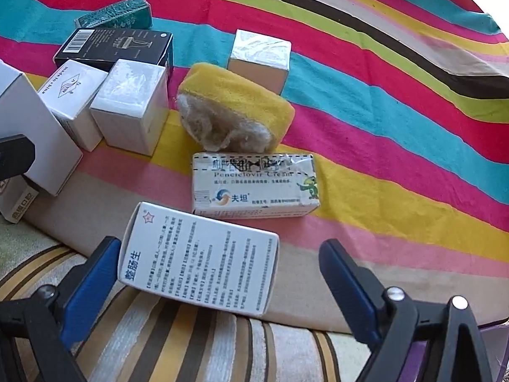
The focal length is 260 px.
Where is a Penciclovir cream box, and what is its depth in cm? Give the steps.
Pixel: (256, 184)
Edge pixels: (191, 185), (317, 185)
Size in the image = 317 − 191 = 126 px
True size ≈ 7.2 cm
Depth = focal length × true size ÷ size in the image = 260 × 7.2 ÷ 126 = 14.9 cm
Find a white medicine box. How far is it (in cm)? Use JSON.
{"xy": [201, 261], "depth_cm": 10.3}
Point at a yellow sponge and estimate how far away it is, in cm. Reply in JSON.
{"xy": [239, 102], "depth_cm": 13.0}
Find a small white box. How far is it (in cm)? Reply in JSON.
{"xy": [130, 107], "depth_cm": 12.7}
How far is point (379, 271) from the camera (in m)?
0.149
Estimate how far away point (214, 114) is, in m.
0.134
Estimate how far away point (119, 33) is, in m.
0.158
